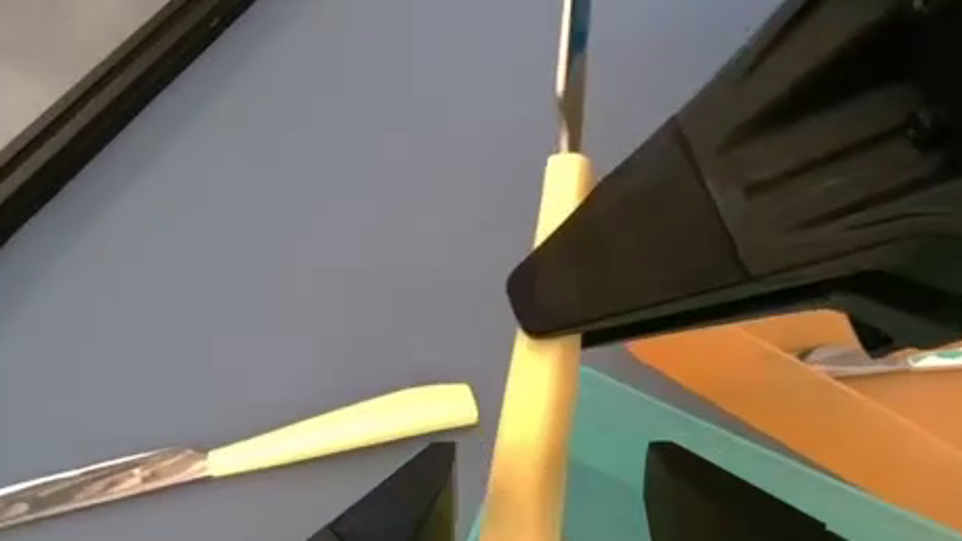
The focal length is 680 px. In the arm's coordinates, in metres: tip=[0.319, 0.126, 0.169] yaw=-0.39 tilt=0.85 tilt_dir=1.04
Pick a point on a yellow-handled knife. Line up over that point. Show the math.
Yellow-handled knife: at (523, 449)
Spot straight below the gripper: (540, 481)
Offset right in the picture ≈ -0.003 m
Offset up in the picture ≈ 0.006 m
Picture right, in the arm's axes = (cos(yaw), sin(yaw)) = (cos(-0.39), sin(-0.39)) = (0.925, -0.380)
Picture up, in the arm's axes = (-sin(yaw), cos(yaw)) = (0.380, 0.925)
Move = offset right × picture right + offset up × picture up = -0.003 × (0.925, -0.380) + 0.006 × (0.380, 0.925) = (0.000, 0.007) m
Goal = tip + move = (0.319, 0.126) + (0.000, 0.007) = (0.319, 0.133) m
Distance to move = √(0.000² + 0.007²) = 0.007 m
Lined up before the move (within 0.02 m)? 0.007 < 0.02, so yes
